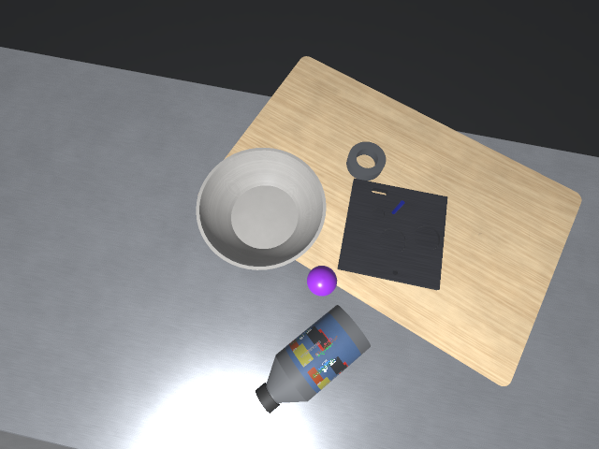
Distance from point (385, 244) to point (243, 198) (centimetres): 21
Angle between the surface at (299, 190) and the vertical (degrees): 41
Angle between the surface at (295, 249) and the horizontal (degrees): 57
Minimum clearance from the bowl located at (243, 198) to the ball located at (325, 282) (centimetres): 3
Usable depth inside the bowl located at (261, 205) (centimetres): 5
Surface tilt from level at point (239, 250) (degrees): 49
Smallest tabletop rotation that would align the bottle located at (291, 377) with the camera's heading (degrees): 50
